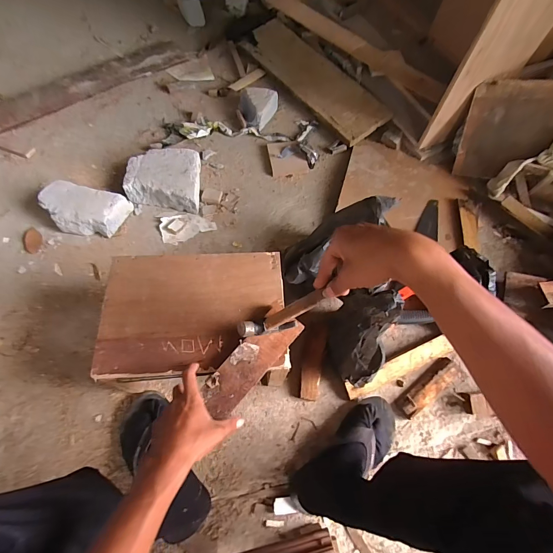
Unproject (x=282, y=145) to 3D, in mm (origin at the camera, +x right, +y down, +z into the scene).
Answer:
(18, -419, 1056)

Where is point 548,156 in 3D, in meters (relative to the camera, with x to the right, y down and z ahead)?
(0.758, -0.335, 0.921)

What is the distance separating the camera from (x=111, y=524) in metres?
0.34

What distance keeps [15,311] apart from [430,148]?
125.6 centimetres

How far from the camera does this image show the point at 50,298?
805mm

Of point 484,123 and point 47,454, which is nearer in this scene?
point 47,454

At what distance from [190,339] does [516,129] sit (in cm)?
103.5

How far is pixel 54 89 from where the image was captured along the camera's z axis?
3.657ft

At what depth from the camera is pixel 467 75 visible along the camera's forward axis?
0.87 m

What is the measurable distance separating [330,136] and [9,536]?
1.15m

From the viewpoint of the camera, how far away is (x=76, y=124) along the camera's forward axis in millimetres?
1079

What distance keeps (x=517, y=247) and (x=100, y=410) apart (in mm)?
1139

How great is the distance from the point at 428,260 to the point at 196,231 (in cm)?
72.8

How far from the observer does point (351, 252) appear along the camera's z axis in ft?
1.14

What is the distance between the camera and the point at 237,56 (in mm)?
1262

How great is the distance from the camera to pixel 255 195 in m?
0.98

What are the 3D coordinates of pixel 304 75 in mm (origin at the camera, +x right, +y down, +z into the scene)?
(100, -722, 1186)

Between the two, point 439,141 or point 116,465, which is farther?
point 439,141

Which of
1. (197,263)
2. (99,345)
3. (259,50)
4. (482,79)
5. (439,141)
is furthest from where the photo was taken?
(259,50)

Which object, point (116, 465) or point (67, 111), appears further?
point (67, 111)

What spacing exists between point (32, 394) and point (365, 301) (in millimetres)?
726

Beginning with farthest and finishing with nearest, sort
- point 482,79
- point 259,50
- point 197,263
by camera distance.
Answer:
1. point 259,50
2. point 482,79
3. point 197,263

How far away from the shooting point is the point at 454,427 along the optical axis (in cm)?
75.3
